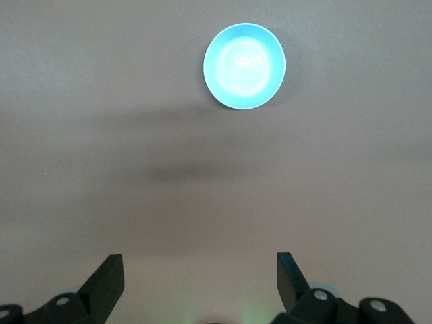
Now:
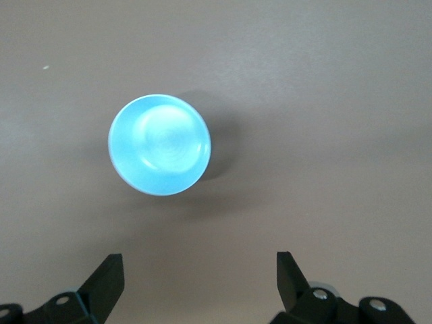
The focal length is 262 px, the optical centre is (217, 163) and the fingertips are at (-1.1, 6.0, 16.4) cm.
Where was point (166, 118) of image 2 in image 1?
[246, 49]
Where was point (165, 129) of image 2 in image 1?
[244, 57]
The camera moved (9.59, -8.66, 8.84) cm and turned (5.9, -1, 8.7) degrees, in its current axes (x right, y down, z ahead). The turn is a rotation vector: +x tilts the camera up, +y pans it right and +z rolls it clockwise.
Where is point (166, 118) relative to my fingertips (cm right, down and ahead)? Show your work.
In image 1: (246, 49)
Lens distortion: small
With the camera's turn undone = (246, 49) rotated by (-5.9, 1, -8.7) degrees = (234, 76)
Shift in x = 234 − 166 = 68 px
Pixels from centre = 234 − 217 = 17 px
Depth = (focal length × move right − pixels from centre × move ahead) ÷ shift = (262 × 9.59 − 17 × 8.84) ÷ 68 = (2512.58 − 150.28) ÷ 68 = 2362.3 ÷ 68 = 34.7 cm
Right of the camera = (x − centre x) × depth ÷ focal length = (166 − 217) × 34.7 ÷ 262 = -6.8 cm
Down from the camera = (y − centre y) × depth ÷ focal length = (118 − 163) × 34.7 ÷ 262 = -6.0 cm
Offset = (right, down, depth) − fingertips = (-6.8, -6.0, 34.7) − (-1.1, 6.0, 16.4) = (-5.7, -12.0, 18.3) cm
Between the fingers? no
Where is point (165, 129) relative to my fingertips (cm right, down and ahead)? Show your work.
In image 1: (244, 57)
Lens distortion: small
With the camera's turn undone = (244, 57) rotated by (-5.9, 1, -8.7) degrees = (234, 84)
Shift in x = 234 − 165 = 69 px
Pixels from centre = 234 − 217 = 17 px
Depth = (focal length × move right − pixels from centre × move ahead) ÷ shift = (262 × 9.59 − 17 × 8.84) ÷ 69 = (2512.58 − 150.28) ÷ 69 = 2362.3 ÷ 69 = 34.2 cm
Right of the camera = (x − centre x) × depth ÷ focal length = (165 − 217) × 34.2 ÷ 262 = -6.8 cm
Down from the camera = (y − centre y) × depth ÷ focal length = (129 − 163) × 34.2 ÷ 262 = -4.4 cm
Offset = (right, down, depth) − fingertips = (-6.8, -4.4, 34.2) − (-1.1, 6.0, 16.4) = (-5.7, -10.4, 17.8) cm
Between the fingers? no
